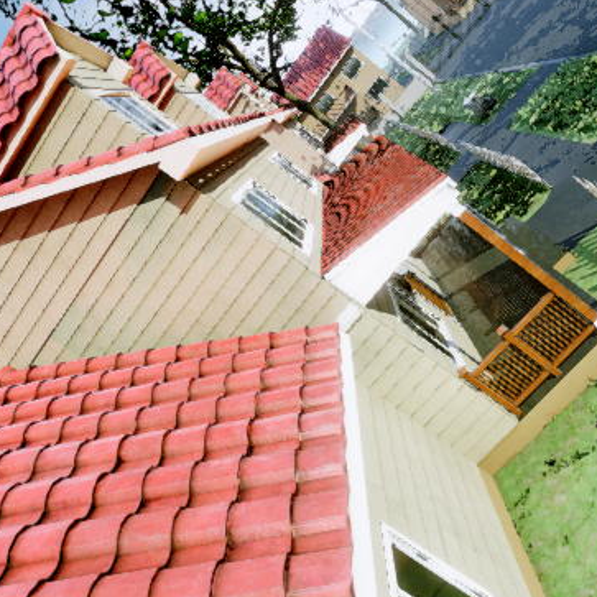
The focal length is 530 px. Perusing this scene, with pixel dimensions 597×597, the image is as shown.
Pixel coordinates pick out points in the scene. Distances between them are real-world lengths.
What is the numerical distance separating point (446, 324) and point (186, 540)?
6855 mm

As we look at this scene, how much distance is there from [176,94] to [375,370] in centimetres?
774

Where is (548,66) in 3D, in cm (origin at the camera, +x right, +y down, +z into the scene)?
(859, -801, 1720)

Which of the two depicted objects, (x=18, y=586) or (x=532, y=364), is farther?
(x=532, y=364)

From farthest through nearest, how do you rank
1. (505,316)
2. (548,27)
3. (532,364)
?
(548,27) → (505,316) → (532,364)

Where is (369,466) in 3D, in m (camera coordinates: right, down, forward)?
(0.77, 1.77, 5.91)

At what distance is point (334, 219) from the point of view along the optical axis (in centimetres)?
926

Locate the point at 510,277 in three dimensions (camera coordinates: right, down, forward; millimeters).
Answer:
(4084, -458, 10087)

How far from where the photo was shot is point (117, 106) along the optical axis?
744 cm

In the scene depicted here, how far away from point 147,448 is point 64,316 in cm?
307

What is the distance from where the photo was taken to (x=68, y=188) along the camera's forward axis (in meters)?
6.43

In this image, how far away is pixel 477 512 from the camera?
6.73 m

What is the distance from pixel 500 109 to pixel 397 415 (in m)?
15.3

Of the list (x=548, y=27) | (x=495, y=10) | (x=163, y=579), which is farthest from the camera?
(x=495, y=10)

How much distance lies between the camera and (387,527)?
5220mm

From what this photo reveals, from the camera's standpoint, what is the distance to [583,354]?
726 centimetres

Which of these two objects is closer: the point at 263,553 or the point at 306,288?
the point at 263,553

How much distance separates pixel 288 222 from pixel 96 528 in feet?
17.6

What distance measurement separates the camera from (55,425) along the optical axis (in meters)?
5.86

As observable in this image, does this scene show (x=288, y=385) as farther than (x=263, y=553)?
Yes

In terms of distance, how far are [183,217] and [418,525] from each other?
4465 millimetres

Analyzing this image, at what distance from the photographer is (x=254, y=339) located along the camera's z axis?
23.1ft

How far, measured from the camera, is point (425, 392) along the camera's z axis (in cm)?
753
